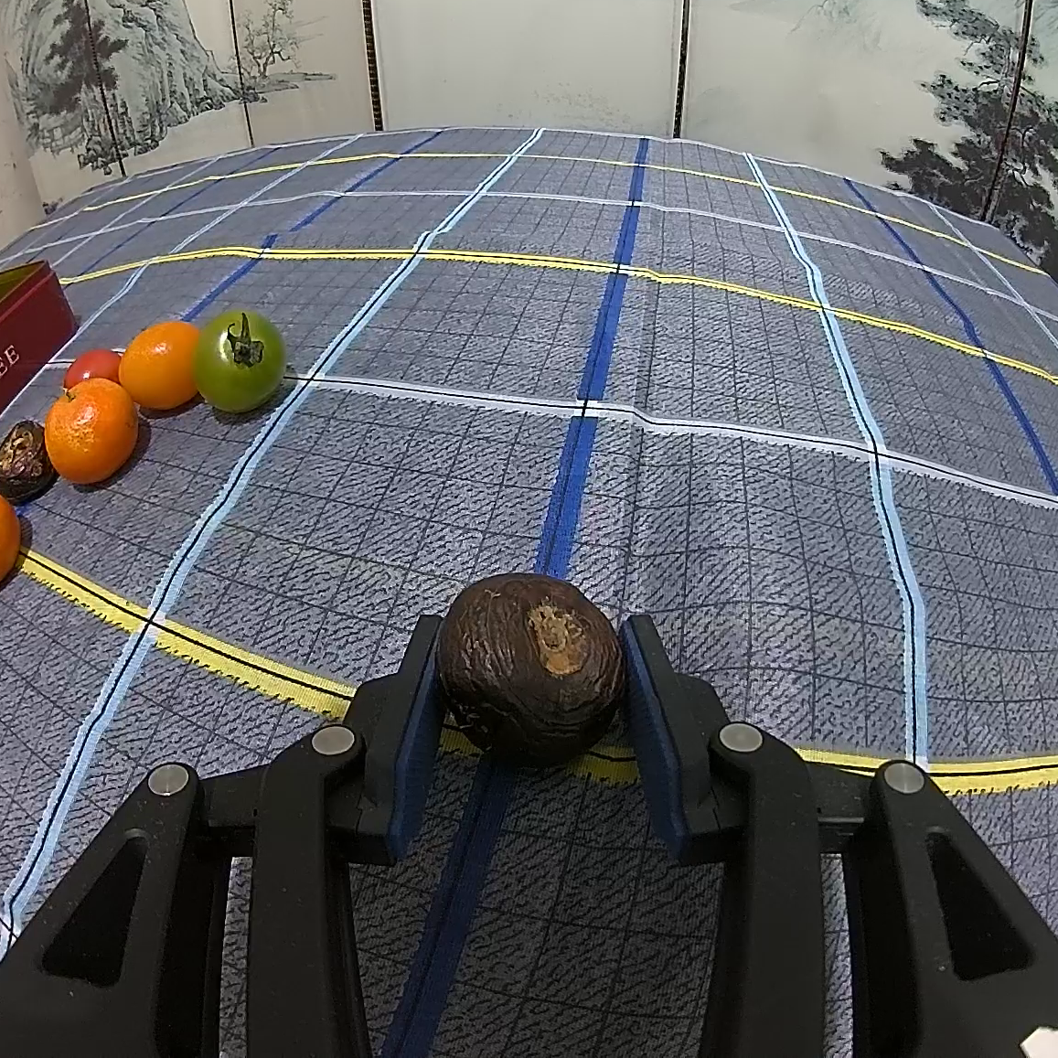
**For a 2.3 centimeters opening, is the dark fruit at pixel (527, 651) narrow enough?**
no

**How far does the camera sit from the dark fruit at pixel (527, 651) in centimeters?**
9.7 centimeters or so.

**depth of the tomato at pixel (238, 354)
Measure in centimeters.**
Its depth is about 16.5 centimeters.

